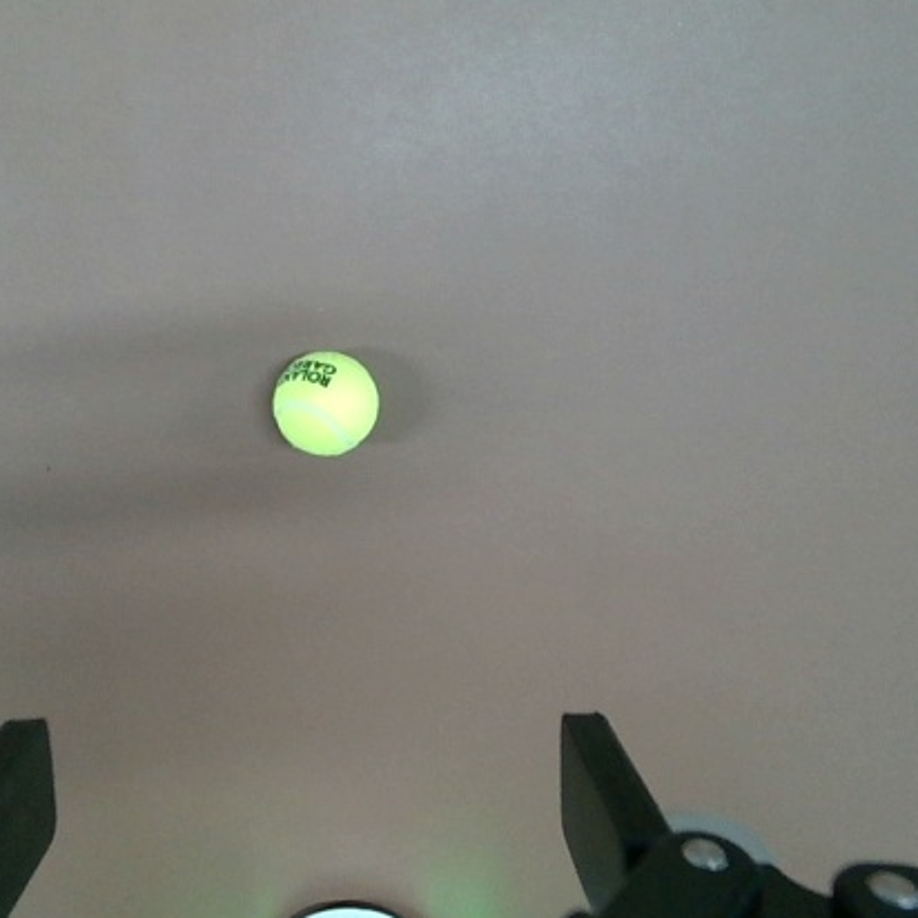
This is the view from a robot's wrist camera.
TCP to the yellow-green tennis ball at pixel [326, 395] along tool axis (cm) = 37.9
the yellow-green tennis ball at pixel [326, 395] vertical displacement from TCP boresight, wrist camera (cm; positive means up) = 2.9
